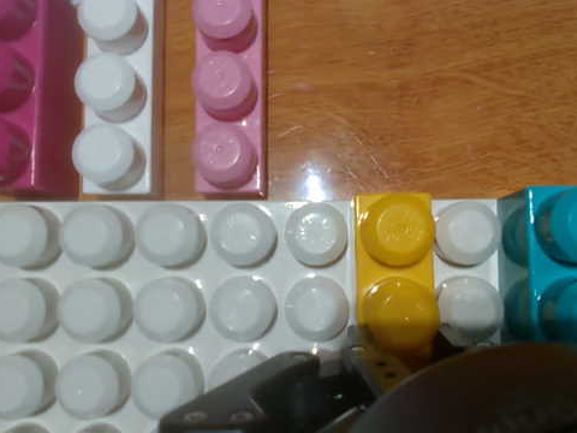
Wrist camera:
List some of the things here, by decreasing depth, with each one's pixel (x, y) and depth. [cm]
- white toy brick: [119, 82]; 23.4 cm
- magenta toy brick: [228, 76]; 23.4 cm
- white toy brick: [468, 231]; 22.5 cm

